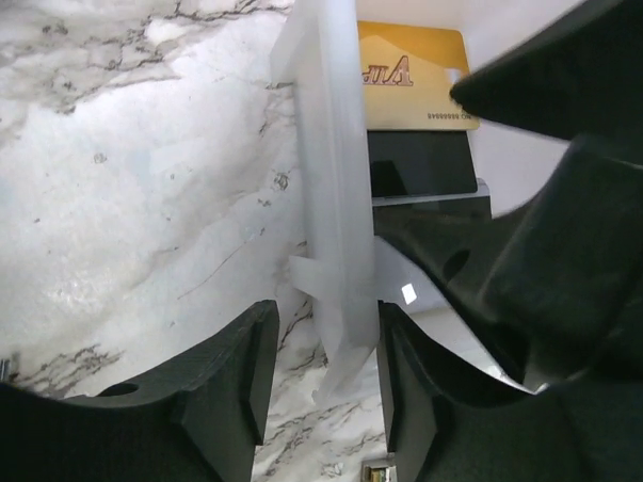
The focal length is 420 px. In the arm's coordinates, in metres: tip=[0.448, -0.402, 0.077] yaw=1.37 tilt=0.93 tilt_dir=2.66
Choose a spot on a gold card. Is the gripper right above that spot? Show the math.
Gold card: pixel (413, 65)
Going straight down, the gripper lands at: (325, 313)
Gap right in the picture ≈ 0.056 m
Gap up in the picture ≈ 0.113 m
Picture right, in the arm's axes = (cos(yaw), sin(yaw)) = (cos(1.37), sin(1.37)) = (0.199, 0.980)
Picture up, in the arm's axes = (-sin(yaw), cos(yaw)) = (-0.980, 0.199)
Move = gap right · picture right + gap up · picture up = 0.056 · (0.199, 0.980) + 0.113 · (-0.980, 0.199) = (-0.100, 0.077) m
New position = tip + move = (0.448, -0.402) + (-0.100, 0.077) = (0.348, -0.325) m
Distance to move = √((-0.100)² + 0.077²) = 0.126 m
Lined up (within 0.02 m)? 0.126 ≥ 0.02, so no
